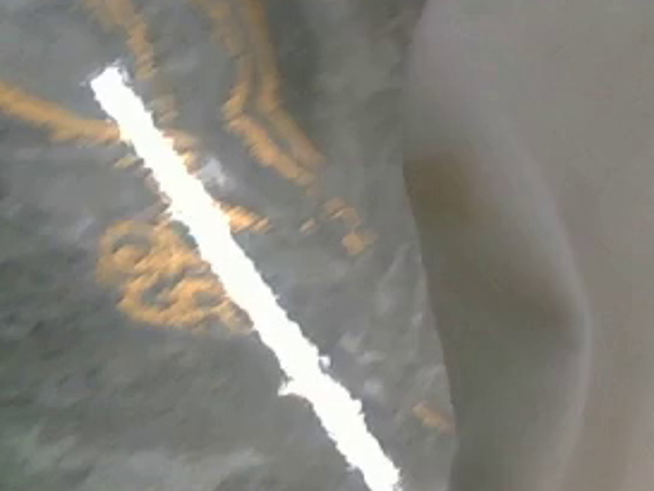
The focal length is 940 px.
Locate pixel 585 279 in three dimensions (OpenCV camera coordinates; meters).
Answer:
(0.038, 0.005, 0.136)

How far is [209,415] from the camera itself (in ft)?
0.501

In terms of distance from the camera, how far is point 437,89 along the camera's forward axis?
125 millimetres

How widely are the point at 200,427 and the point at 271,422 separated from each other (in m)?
0.011

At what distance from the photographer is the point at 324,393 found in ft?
0.493

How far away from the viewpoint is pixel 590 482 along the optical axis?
14.9 centimetres

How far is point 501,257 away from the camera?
13.2 centimetres

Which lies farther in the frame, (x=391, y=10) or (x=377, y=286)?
(x=377, y=286)

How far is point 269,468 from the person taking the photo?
0.519ft

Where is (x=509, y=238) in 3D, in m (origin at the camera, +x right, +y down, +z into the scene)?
(0.026, -0.001, 0.132)

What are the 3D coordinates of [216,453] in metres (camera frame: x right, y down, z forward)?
(-0.017, 0.034, 0.157)

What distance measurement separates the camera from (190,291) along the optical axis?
141 mm

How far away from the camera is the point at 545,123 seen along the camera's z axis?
0.127 m

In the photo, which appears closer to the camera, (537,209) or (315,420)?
(537,209)

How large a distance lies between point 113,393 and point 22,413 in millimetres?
14

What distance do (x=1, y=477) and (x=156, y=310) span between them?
4.1 cm

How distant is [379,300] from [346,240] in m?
0.011

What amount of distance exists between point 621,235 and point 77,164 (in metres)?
0.076

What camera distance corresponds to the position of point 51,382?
15.0 cm

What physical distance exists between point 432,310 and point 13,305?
0.197ft

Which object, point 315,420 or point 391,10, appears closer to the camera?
point 391,10
